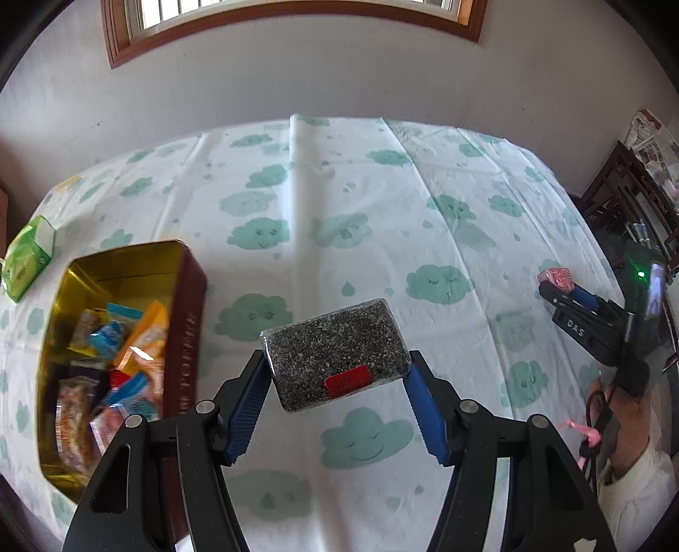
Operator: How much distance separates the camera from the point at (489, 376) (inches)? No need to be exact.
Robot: Depth: 8 inches.
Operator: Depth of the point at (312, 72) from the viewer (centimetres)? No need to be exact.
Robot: 76 centimetres, roughly.
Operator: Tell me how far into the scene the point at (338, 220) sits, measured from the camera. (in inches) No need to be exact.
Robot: Approximately 11 inches.
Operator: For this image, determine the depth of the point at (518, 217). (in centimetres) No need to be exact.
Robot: Its depth is about 30 centimetres.
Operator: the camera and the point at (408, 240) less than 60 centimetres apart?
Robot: yes
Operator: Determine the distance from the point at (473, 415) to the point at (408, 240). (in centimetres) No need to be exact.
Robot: I'd say 22 centimetres.
